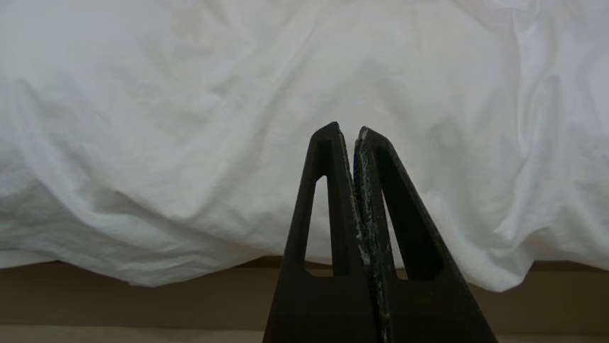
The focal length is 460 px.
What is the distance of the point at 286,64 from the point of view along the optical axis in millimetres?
415

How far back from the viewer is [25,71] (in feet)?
1.330

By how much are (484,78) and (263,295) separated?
1.712 feet

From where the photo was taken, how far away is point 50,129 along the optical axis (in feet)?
1.318

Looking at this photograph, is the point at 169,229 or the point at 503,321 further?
the point at 503,321

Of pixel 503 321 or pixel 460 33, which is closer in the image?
pixel 460 33

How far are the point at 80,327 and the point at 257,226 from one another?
24.86 inches

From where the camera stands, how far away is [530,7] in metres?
0.465

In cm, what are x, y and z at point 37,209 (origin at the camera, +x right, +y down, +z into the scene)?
(-24.7, 3.5, 43.1)

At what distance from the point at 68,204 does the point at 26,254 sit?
208 mm

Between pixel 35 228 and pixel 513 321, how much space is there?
2.513ft

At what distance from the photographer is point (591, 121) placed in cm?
39.6

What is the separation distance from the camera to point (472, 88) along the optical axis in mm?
406

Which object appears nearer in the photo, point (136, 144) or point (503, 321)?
point (136, 144)

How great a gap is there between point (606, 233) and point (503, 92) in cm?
16.6

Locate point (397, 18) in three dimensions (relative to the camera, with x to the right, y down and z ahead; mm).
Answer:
(88, -146, 427)

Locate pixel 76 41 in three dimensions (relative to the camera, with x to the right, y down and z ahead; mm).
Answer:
(-208, -119, 420)

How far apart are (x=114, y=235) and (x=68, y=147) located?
0.090 meters

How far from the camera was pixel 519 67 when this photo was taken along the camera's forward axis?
42.0 centimetres

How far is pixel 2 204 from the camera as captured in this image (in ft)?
1.403

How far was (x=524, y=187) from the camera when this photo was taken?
0.410 metres
